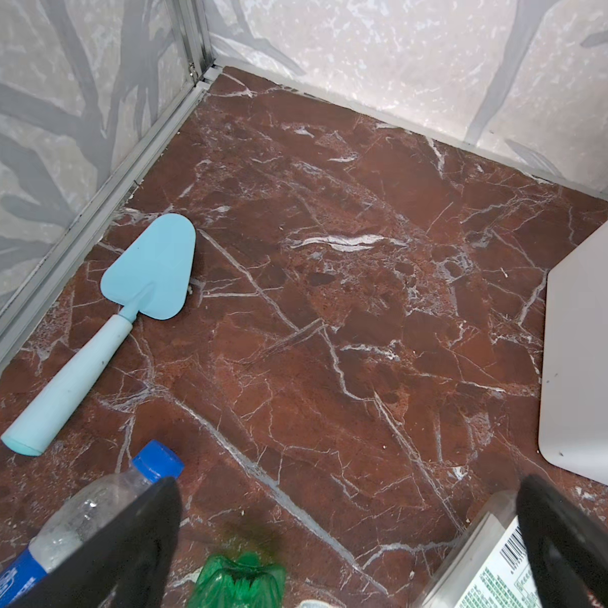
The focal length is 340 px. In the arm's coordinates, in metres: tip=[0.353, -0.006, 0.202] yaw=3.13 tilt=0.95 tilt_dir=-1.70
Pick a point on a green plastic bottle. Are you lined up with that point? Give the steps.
Green plastic bottle: pixel (241, 583)
Where the gripper would land, going straight down: (305, 495)
Gap right in the image ≈ -0.037 m
Gap up in the image ≈ -0.043 m
Image right, in the arm's axes = (cos(yaw), sin(yaw)) = (cos(3.13), sin(3.13)) = (-1.000, 0.012)
Image up, in the arm's axes = (-sin(yaw), cos(yaw)) = (-0.012, -1.000)
Move = gap right × image right + gap up × image up = -0.037 × (-1.000, 0.012) + (-0.043) × (-0.012, -1.000) = (0.038, 0.043) m
Goal = tip + move = (0.353, -0.006) + (0.038, 0.043) = (0.391, 0.037) m
Length of the move = √(0.038² + 0.043²) = 0.057 m
Lined up (within 0.02 m)? 0.057 ≥ 0.02, so no
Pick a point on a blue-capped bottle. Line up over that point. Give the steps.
Blue-capped bottle: pixel (103, 499)
Where the gripper would land, going straight down: (305, 495)
Gap right in the image ≈ -0.126 m
Gap up in the image ≈ 0.000 m
Image right, in the arm's axes = (cos(yaw), sin(yaw)) = (cos(3.13), sin(3.13)) = (-1.000, 0.012)
Image up, in the arm's axes = (-sin(yaw), cos(yaw)) = (-0.012, -1.000)
Move = gap right × image right + gap up × image up = -0.126 × (-1.000, 0.012) + 0.000 × (-0.012, -1.000) = (0.126, -0.002) m
Goal = tip + move = (0.353, -0.006) + (0.126, -0.002) = (0.479, -0.008) m
Length of the move = √(0.126² + (-0.002)²) = 0.126 m
Already lined up (within 0.02 m)? 0.126 ≥ 0.02, so no
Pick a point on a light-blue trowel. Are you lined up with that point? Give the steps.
Light-blue trowel: pixel (147, 279)
Where the gripper would land, going straight down: (305, 495)
Gap right in the image ≈ -0.148 m
Gap up in the image ≈ 0.157 m
Image right, in the arm's axes = (cos(yaw), sin(yaw)) = (cos(3.13), sin(3.13)) = (-1.000, 0.012)
Image up, in the arm's axes = (-sin(yaw), cos(yaw)) = (-0.012, -1.000)
Move = gap right × image right + gap up × image up = -0.148 × (-1.000, 0.012) + 0.157 × (-0.012, -1.000) = (0.146, -0.159) m
Goal = tip + move = (0.353, -0.006) + (0.146, -0.159) = (0.499, -0.165) m
Length of the move = √(0.146² + (-0.159)²) = 0.216 m
Lined up (within 0.02 m)? 0.216 ≥ 0.02, so no
